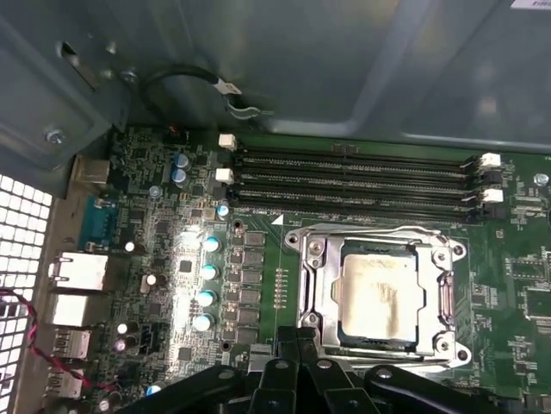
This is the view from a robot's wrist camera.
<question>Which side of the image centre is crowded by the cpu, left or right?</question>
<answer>right</answer>
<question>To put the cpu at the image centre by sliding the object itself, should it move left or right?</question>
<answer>left</answer>
